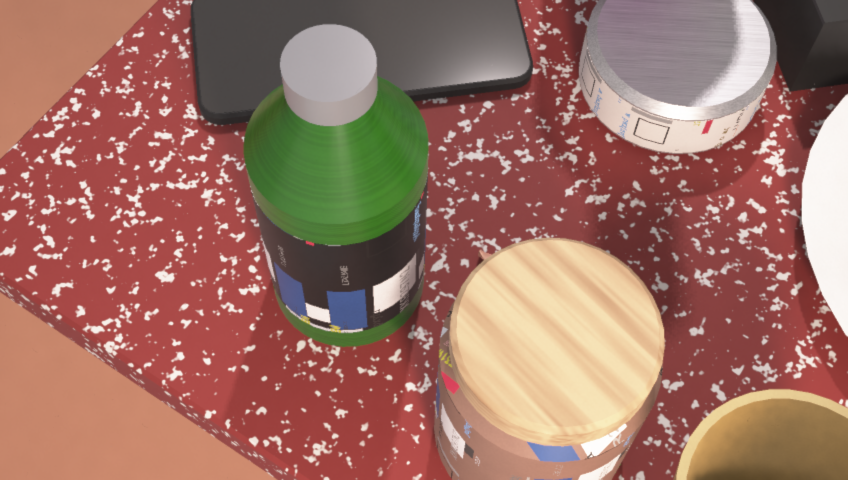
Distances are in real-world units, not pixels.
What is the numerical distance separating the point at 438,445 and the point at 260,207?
118mm

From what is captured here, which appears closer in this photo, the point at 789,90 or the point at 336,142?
the point at 336,142

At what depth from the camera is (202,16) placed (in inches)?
21.27

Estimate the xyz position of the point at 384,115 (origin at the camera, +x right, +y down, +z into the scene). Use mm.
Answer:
(-13, -41, 371)

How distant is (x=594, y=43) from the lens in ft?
1.655

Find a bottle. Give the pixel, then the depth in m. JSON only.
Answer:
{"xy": [340, 190], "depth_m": 0.372}

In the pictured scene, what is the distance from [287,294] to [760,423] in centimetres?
18.5

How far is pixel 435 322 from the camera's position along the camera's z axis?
476 mm

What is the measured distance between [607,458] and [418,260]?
0.364 feet

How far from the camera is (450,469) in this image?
431mm

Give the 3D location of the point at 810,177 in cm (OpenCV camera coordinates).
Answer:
(16.7, -2.7, 48.9)

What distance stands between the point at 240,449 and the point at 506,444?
0.145m

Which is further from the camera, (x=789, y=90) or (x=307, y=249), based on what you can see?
(x=789, y=90)

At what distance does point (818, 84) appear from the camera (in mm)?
533

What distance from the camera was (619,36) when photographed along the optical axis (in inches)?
19.87

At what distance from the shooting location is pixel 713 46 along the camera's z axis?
503mm

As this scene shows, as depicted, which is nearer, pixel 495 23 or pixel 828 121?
pixel 828 121

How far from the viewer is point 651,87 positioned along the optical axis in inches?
19.36
